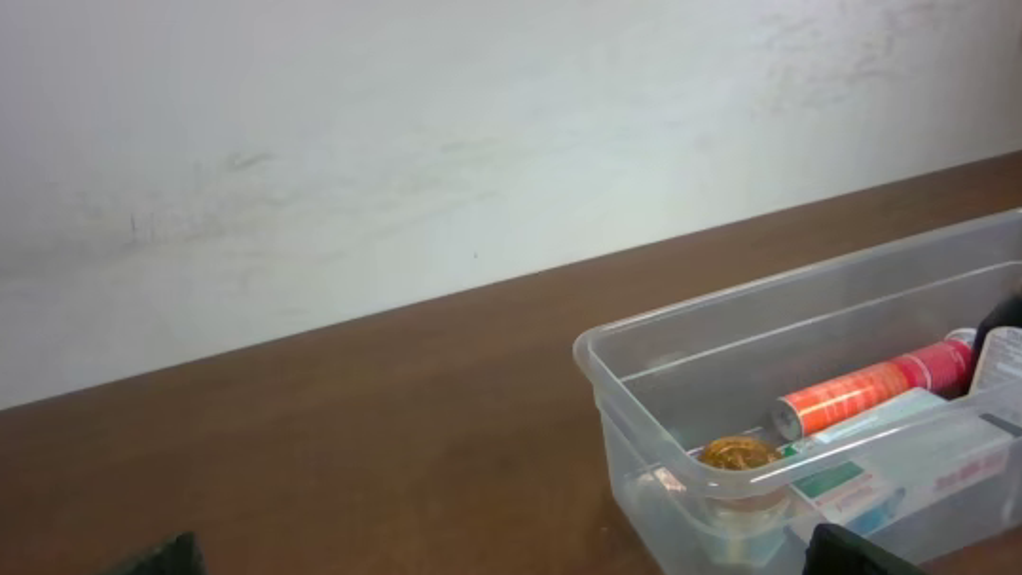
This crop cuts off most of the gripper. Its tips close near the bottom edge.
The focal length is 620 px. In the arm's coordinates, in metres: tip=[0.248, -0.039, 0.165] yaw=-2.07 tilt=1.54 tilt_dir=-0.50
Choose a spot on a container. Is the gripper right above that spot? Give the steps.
Container: pixel (691, 367)
Going straight down, the gripper lands: below the image
Error right in the image ~ 0.089 m
Error up in the image ~ 0.240 m
Image right, in the arm's axes = (cos(yaw), sin(yaw)) = (cos(-2.07), sin(-2.07)) = (-0.479, -0.878)
Image up, in the arm's axes = (-sin(yaw), cos(yaw)) = (0.878, -0.479)
Move = error right * image right + error up * image up = 0.089 * (-0.479, -0.878) + 0.240 * (0.878, -0.479) = (0.168, -0.193) m
Target = tip + move = (0.248, -0.039) + (0.168, -0.193) = (0.416, -0.232) m
Length of the move = sqrt(0.168**2 + (-0.193)**2) = 0.256 m
Lined up (within 0.02 m)? 0.256 >= 0.02, so no
